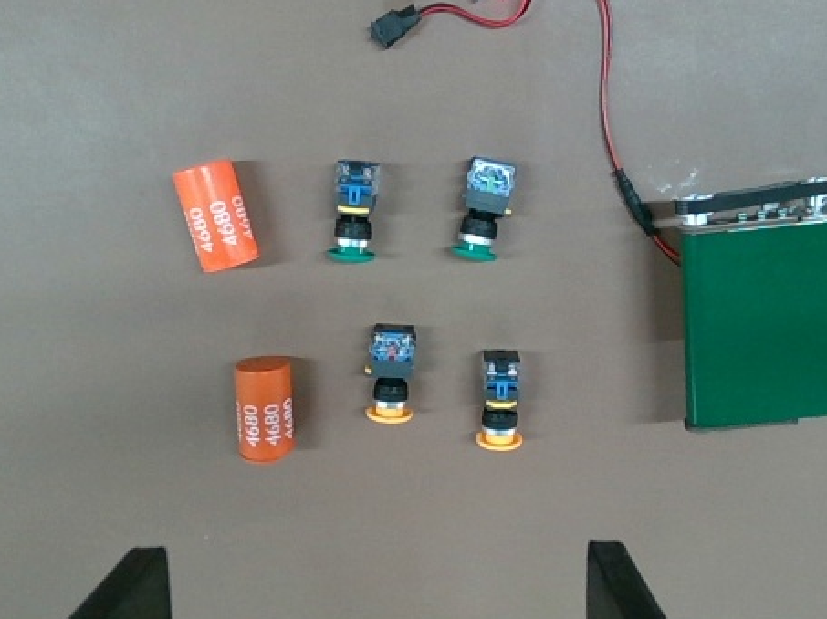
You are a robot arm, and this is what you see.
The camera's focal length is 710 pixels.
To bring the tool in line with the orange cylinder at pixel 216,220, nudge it left.
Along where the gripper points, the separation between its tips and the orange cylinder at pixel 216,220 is 38.5 centimeters.
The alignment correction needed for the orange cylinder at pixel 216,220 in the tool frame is 15.2 centimeters left and 8.4 centimeters up.
